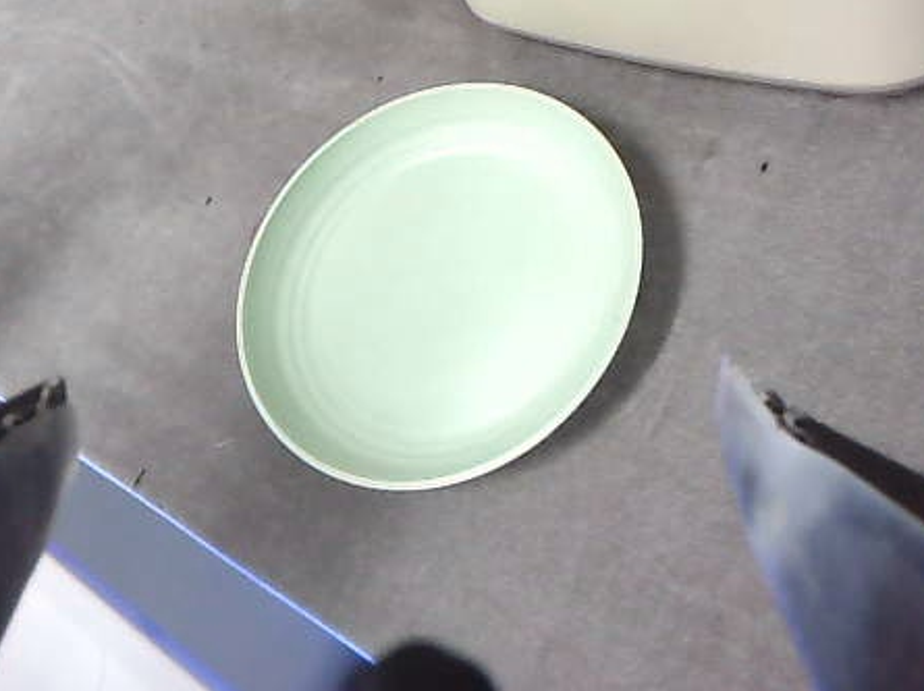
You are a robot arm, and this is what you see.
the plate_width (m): 0.198
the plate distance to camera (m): 0.438
